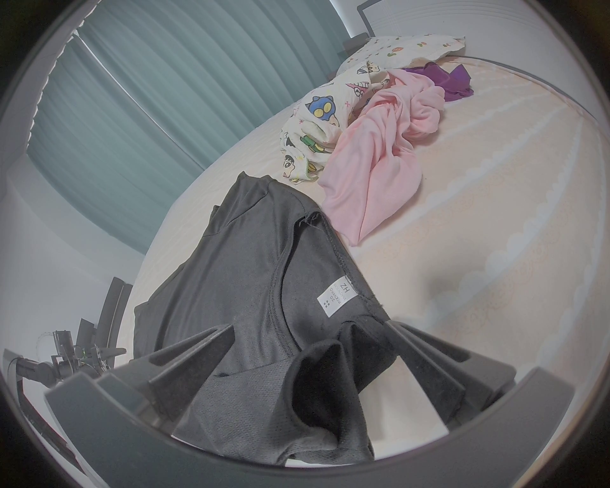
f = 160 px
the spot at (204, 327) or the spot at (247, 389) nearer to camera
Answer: the spot at (247, 389)
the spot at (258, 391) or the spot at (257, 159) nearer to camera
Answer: the spot at (258, 391)
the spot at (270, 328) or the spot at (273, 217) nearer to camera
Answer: the spot at (270, 328)
